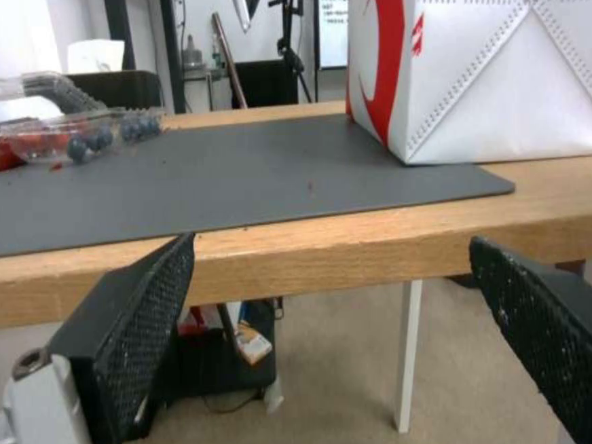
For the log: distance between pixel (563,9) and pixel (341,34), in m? 2.328 m
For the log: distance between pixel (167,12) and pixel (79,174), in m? 1.158 m
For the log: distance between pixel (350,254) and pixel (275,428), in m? 1.010 m
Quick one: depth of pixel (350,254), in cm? 17.1 cm
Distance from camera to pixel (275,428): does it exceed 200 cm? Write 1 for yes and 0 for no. 0
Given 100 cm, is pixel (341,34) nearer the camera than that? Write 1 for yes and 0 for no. 0
